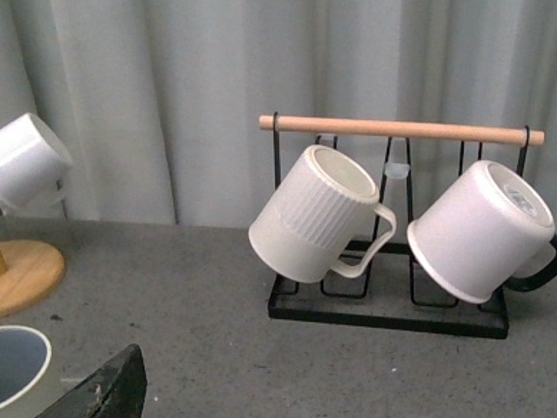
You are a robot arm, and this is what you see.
Operator: Would the gripper still be short of the cup at [318, 209] after advancing 0.14 meters in the direction it points? Return a boolean.
Robot: True
Operator: Operator check: the cup at [318, 209] left or right of TCP? Use a full sentence.
Robot: To center on the cup at [318, 209], the arm must translate left.
